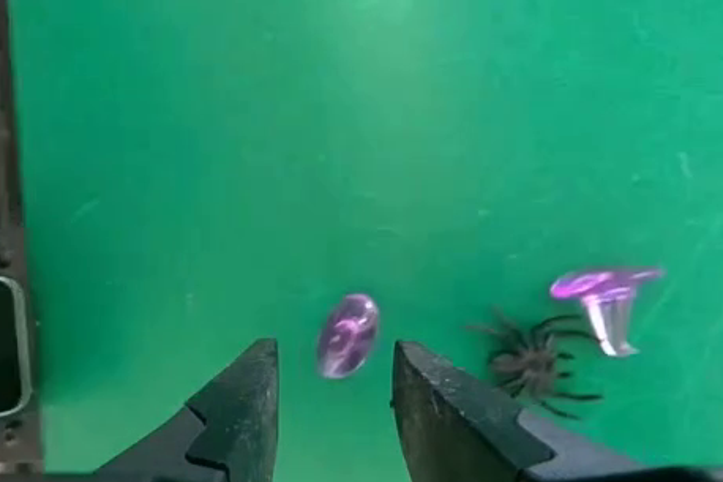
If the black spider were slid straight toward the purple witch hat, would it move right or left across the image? left
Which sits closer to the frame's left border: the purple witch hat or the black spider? the purple witch hat
